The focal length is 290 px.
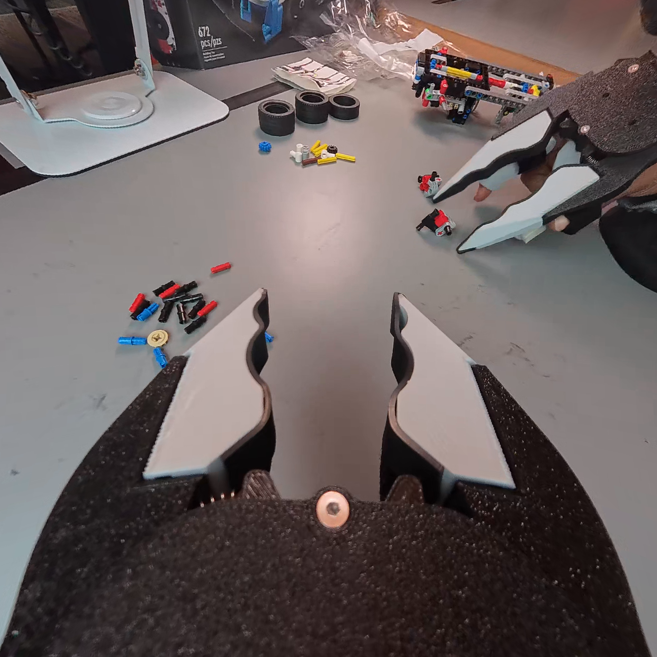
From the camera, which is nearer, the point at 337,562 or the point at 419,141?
the point at 337,562

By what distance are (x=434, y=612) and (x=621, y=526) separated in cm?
20.7

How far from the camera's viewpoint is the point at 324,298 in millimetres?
229

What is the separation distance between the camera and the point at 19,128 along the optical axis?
0.987 ft

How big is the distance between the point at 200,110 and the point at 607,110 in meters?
0.408

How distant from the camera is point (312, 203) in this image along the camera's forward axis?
0.944 ft

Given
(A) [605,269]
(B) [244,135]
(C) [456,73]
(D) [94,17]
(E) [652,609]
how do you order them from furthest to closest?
1. (D) [94,17]
2. (C) [456,73]
3. (B) [244,135]
4. (A) [605,269]
5. (E) [652,609]

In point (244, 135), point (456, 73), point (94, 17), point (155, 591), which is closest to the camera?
point (155, 591)

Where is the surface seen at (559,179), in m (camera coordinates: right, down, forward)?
(0.177, -0.114, 0.217)

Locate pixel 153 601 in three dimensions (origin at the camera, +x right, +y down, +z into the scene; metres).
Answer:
(-0.025, 0.039, 0.042)

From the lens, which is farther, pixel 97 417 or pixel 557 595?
pixel 97 417

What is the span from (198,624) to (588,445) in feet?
0.780

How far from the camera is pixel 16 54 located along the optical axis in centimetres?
166.6

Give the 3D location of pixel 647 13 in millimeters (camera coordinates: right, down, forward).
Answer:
(171, -169, 150)

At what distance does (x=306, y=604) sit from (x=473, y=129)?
526 mm

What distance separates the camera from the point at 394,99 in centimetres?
42.9

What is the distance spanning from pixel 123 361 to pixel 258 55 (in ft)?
1.770

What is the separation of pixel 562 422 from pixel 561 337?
72mm

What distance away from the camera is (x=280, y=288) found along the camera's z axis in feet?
0.756

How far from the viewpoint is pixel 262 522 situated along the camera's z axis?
50mm

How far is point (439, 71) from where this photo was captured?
1.181ft

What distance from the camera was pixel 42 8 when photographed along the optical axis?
45.88 inches
